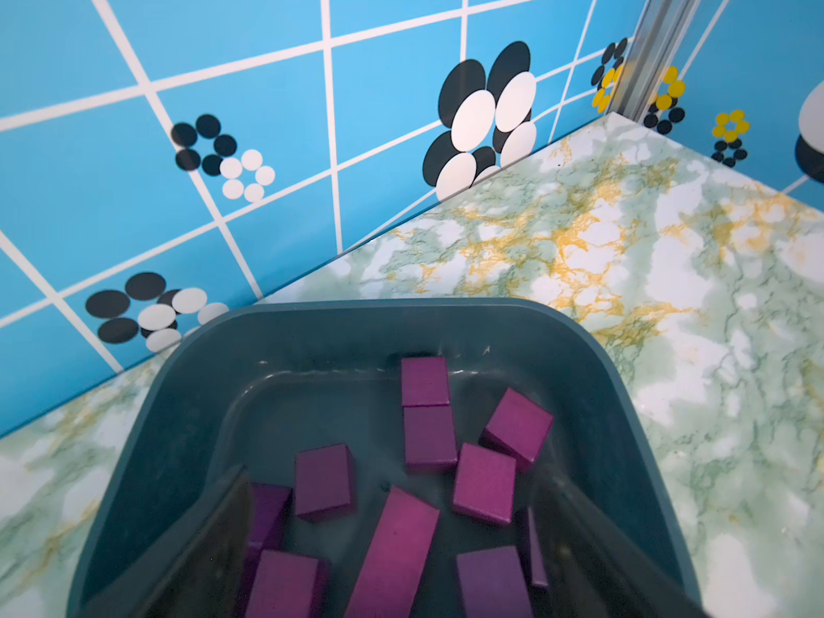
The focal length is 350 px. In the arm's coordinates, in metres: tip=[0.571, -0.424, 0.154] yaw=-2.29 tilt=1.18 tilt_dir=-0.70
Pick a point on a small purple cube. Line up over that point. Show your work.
Small purple cube: at (516, 430)
Going straight down, the gripper lands at: (396, 541)
Gap right in the picture ≈ 0.068 m
Gap up in the picture ≈ 0.046 m
Picture right, in the arm's axes = (cos(yaw), sin(yaw)) = (cos(-2.29), sin(-2.29)) = (-0.659, -0.752)
Picture up, in the arm's axes = (-sin(yaw), cos(yaw)) = (0.752, -0.659)
Move = gap right · picture right + gap up · picture up = 0.068 · (-0.659, -0.752) + 0.046 · (0.752, -0.659) = (-0.010, -0.081) m
New position = tip + move = (0.571, -0.424) + (-0.010, -0.081) = (0.561, -0.505) m
Distance to move = √((-0.010)² + (-0.081)²) = 0.082 m
Lined up to begin with (within 0.02 m)? 0.082 ≥ 0.02, so no
